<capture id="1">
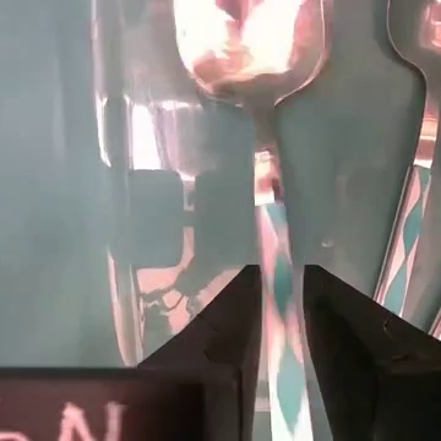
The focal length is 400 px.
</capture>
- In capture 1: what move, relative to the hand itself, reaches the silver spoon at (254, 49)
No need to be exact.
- 1 cm to the left, 6 cm up, 3 cm forward.
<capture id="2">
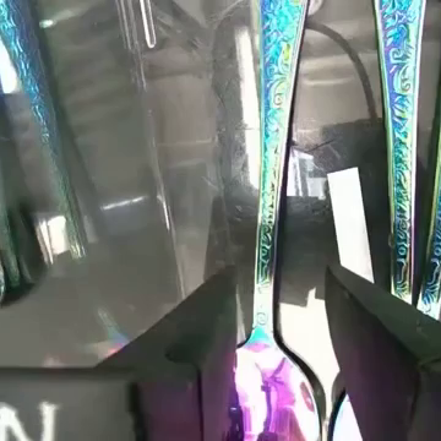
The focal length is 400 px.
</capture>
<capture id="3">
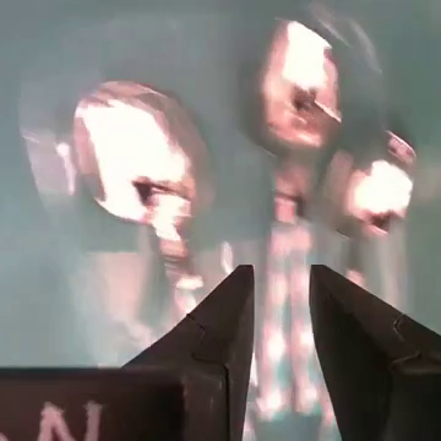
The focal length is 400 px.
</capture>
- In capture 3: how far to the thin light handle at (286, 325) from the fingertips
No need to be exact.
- 9 cm.
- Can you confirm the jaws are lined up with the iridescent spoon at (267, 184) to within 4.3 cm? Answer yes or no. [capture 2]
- Yes.
